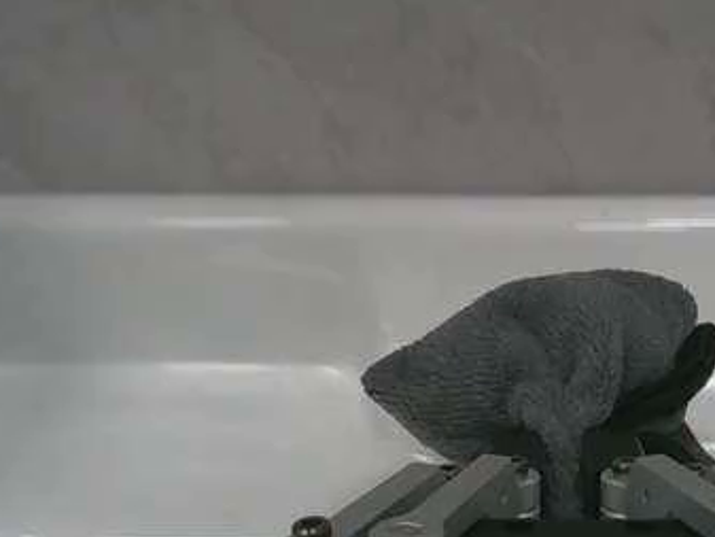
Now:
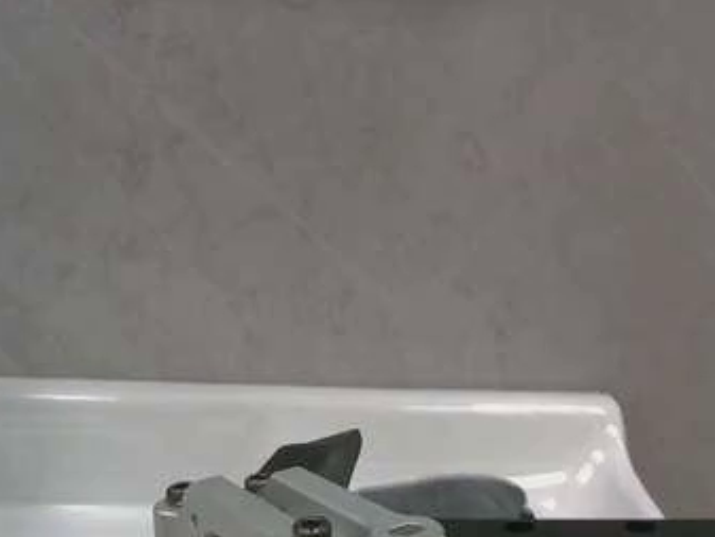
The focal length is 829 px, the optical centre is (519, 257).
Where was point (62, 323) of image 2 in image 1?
[73, 116]
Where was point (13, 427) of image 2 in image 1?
[33, 264]
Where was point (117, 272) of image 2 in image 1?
[132, 36]
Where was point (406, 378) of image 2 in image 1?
[571, 180]
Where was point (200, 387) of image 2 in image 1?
[274, 201]
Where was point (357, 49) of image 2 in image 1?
out of view
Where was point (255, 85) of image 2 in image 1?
out of view
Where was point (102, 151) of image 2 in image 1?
out of view
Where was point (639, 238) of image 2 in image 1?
out of view
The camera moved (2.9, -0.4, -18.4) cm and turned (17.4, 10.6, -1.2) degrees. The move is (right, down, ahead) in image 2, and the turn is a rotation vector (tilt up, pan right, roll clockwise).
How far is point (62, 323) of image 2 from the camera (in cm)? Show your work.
Same point in image 1: (73, 116)
Lens distortion: small
Corrected for the turn = (73, 116) rotated by (-17.4, -10.6, 1.2) degrees = (-144, 356)
Shift in x = -144 − 62 = -206 px
Pixels from centre = -144 − 519 = -663 px
Depth = (focal length × move right − pixels from centre × move ahead) / shift = (829 × 2.9 − (-663) × (-18.4)) / (-206) = (2404.1 − 12199.2) / (-206) = -9795.1 / (-206) = 47.5 cm
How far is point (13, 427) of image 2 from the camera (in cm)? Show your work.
Same point in image 1: (33, 264)
Lens distortion: small
Corrected for the turn = (33, 264) rotated by (-17.4, -10.6, 1.2) degrees = (-240, 532)
Shift in x = -240 − 13 = -253 px
Pixels from centre = -240 − 519 = -759 px
Depth = (focal length × move right − pixels from centre × move ahead) / shift = (829 × 2.9 − (-759) × (-18.4)) / (-253) = (2404.1 − 13965.6) / (-253) = -11561.5 / (-253) = 45.7 cm
